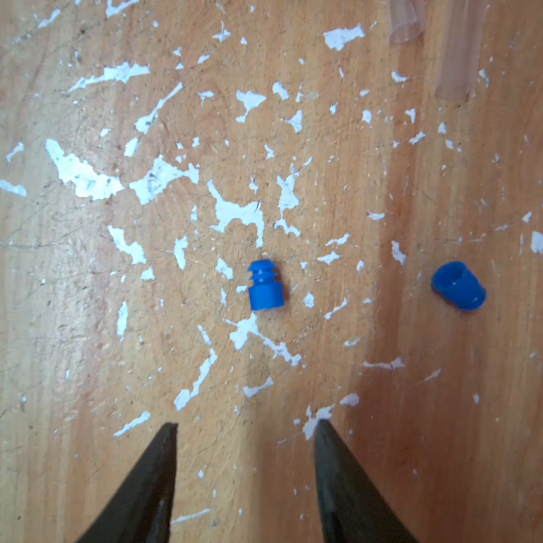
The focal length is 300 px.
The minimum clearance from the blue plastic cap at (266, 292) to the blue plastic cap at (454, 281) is 75 mm.
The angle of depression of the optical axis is 81 deg.
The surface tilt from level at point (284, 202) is 0 deg.
